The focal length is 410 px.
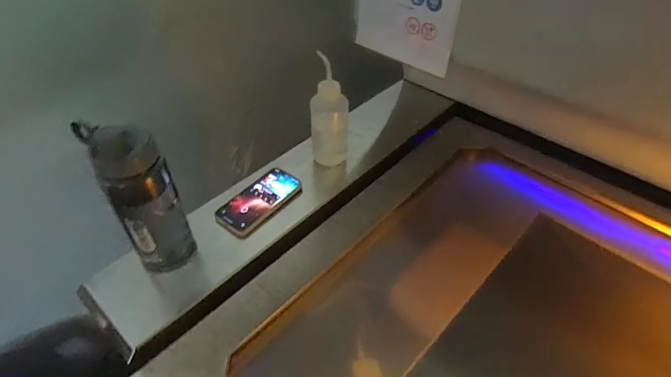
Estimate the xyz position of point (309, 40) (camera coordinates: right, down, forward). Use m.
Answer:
(-0.091, -0.522, 1.452)

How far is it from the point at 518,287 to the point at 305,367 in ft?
1.291

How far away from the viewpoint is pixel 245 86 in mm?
1369

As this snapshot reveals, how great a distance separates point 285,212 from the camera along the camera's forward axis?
776 mm

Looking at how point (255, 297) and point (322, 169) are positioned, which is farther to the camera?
point (322, 169)

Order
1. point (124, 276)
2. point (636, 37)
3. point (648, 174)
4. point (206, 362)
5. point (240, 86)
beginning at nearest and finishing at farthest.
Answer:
point (206, 362), point (124, 276), point (636, 37), point (648, 174), point (240, 86)

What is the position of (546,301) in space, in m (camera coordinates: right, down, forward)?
(0.355, 0.191, 0.692)

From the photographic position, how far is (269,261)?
688mm

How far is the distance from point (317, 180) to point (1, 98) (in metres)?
0.684

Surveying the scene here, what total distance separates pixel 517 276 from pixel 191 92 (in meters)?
0.942

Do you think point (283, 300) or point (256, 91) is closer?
point (283, 300)

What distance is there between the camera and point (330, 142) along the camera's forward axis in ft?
2.569

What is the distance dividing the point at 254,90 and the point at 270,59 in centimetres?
11.8

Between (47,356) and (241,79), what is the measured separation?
3.383ft

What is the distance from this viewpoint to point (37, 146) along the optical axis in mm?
1086

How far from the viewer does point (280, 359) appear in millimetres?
674

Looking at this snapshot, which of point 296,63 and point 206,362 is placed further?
point 296,63

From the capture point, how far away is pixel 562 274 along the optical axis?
0.694 m

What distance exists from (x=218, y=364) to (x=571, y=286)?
57.0 cm

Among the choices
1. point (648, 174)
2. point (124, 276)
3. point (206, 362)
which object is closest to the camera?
point (206, 362)

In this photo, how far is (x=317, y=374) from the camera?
0.718 metres

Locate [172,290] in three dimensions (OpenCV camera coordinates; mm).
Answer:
(-263, 165, 664)

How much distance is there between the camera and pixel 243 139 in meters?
1.479
